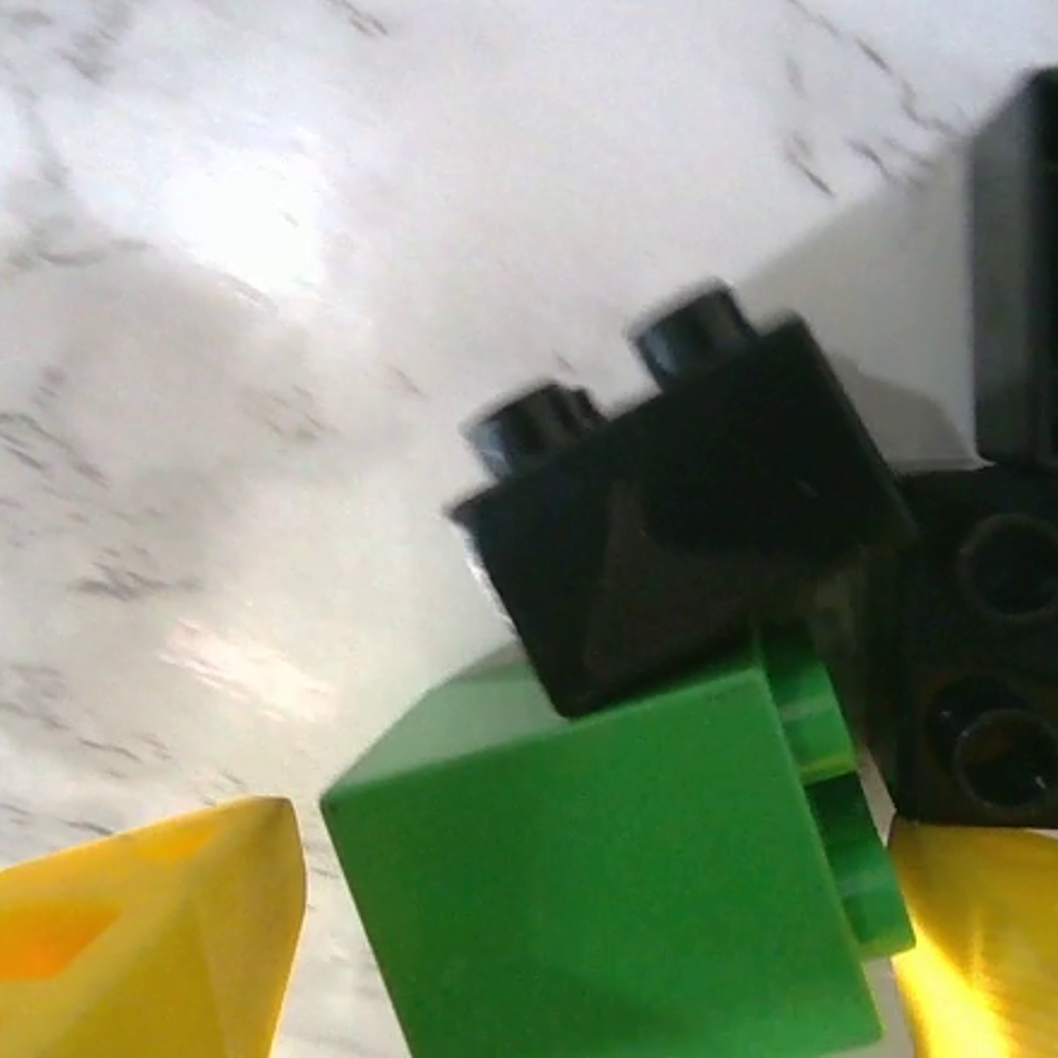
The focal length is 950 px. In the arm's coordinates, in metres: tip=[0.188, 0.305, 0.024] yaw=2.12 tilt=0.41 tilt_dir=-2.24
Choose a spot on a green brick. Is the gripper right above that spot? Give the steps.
Green brick: pixel (568, 828)
Where the gripper would land: (594, 854)
Error right in the picture ≈ 0.000 m
Error up in the picture ≈ 0.010 m
Picture right, in the arm's axes = (cos(yaw), sin(yaw)) = (cos(2.12), sin(2.12)) = (-0.522, 0.853)
Picture up, in the arm's axes = (-sin(yaw), cos(yaw)) = (-0.853, -0.522)
Move = error right × picture right + error up × picture up = 0.000 × (-0.522, 0.853) + 0.010 × (-0.853, -0.522) = (-0.009, -0.005) m
Goal = tip + move = (0.188, 0.305) + (-0.009, -0.005) = (0.179, 0.300) m
Distance to move = √((-0.009)² + (-0.005)²) = 0.010 m
Lined up (within 0.02 m)? 0.010 < 0.02, so yes
